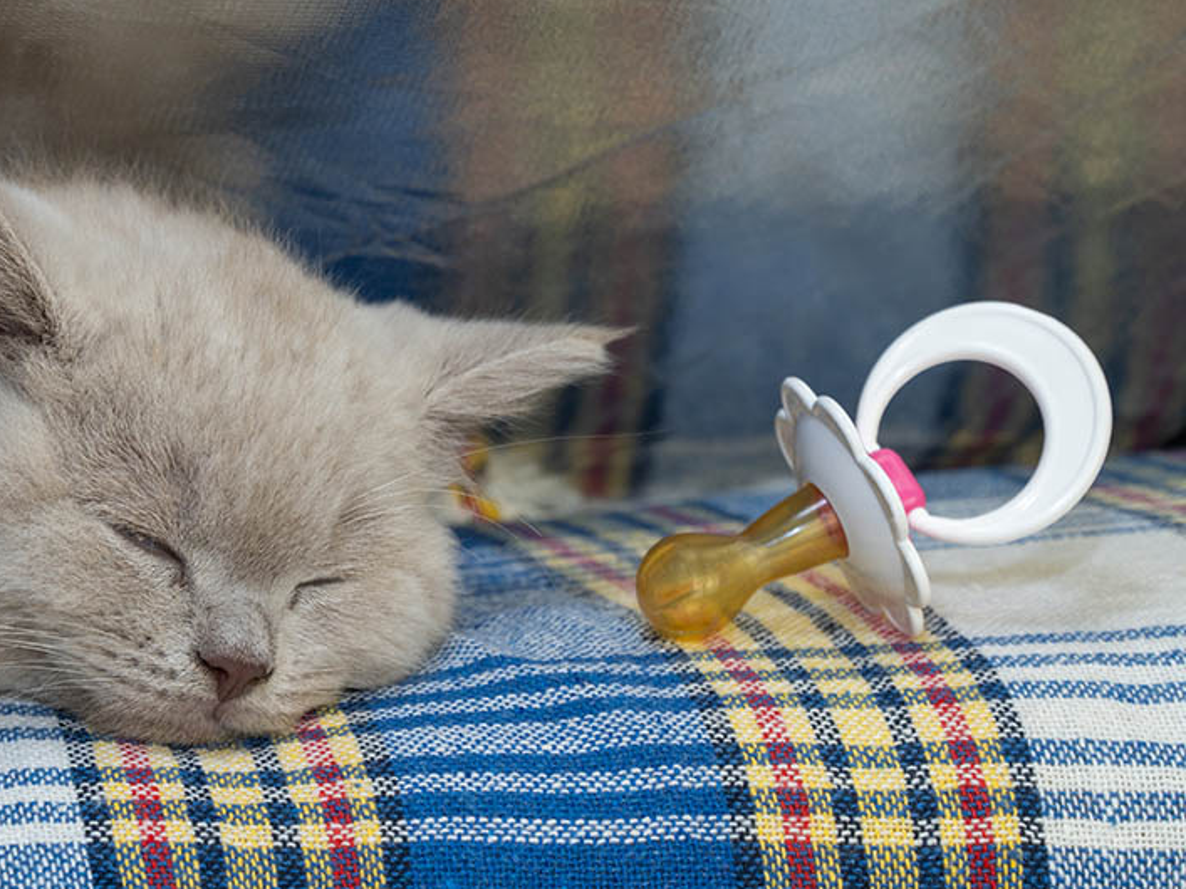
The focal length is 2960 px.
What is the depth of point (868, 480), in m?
0.447
